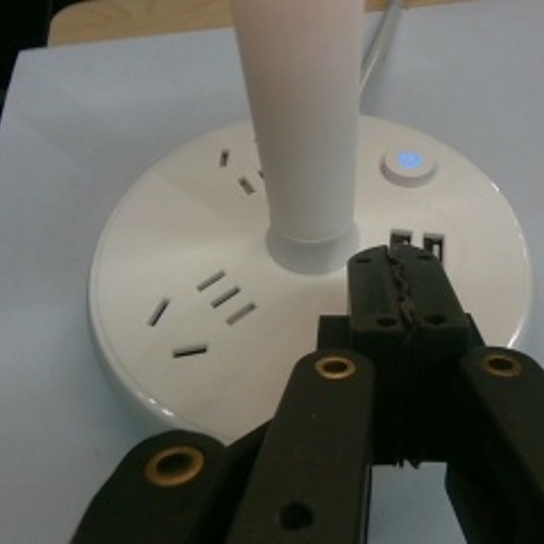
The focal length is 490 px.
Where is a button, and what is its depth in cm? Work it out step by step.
Pixel: (406, 162)
Endpoints: (381, 165), (434, 165)
Apparent span = 434 − 381 = 53 px
Real span ≈ 1.5 cm
Depth = focal length × real span ÷ apparent span = 490 × 1.5 ÷ 53 = 13.9 cm
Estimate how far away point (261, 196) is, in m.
0.139
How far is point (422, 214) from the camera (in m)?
0.133
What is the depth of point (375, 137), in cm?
15.3
